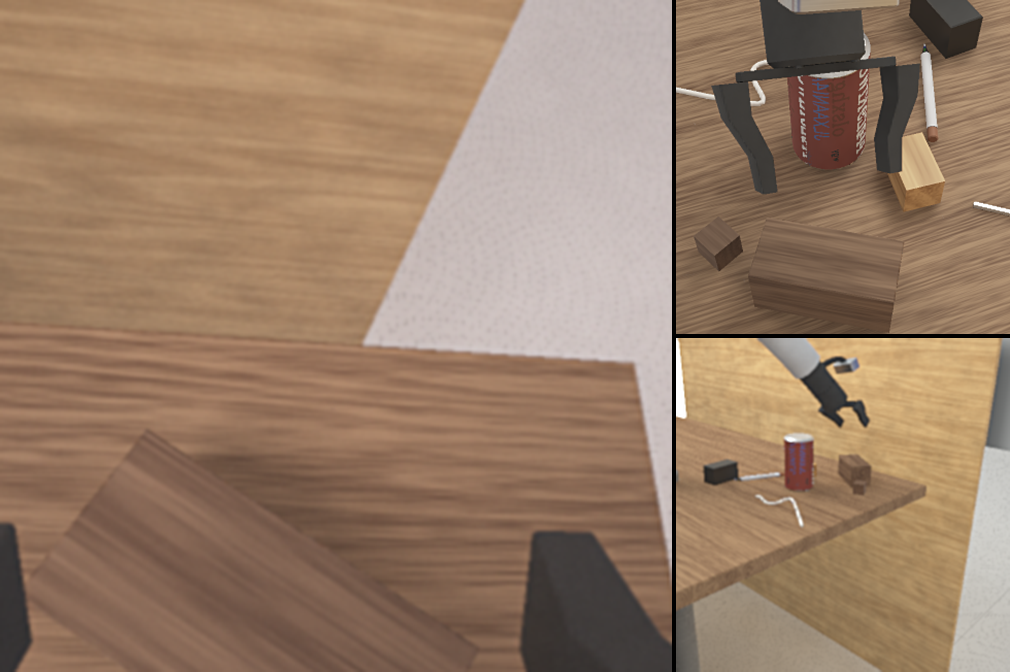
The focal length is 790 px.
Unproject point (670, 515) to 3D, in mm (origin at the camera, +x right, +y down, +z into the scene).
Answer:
(558, 298, 1288)

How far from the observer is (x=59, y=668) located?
0.750 feet

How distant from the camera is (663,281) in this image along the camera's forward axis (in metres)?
1.490

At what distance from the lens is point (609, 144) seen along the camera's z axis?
161.5 cm

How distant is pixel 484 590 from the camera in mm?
258

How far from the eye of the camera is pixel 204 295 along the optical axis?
2.719 feet

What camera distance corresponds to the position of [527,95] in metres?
1.635

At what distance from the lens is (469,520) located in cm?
26.7

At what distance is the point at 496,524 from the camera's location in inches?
10.55

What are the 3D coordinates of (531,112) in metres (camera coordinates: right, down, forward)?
(0.406, -0.461, 1.617)

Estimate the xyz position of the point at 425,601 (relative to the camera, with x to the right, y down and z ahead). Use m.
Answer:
(0.029, 0.087, 0.253)

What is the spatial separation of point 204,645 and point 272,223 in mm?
543

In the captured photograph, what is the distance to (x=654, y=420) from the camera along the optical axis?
1359mm
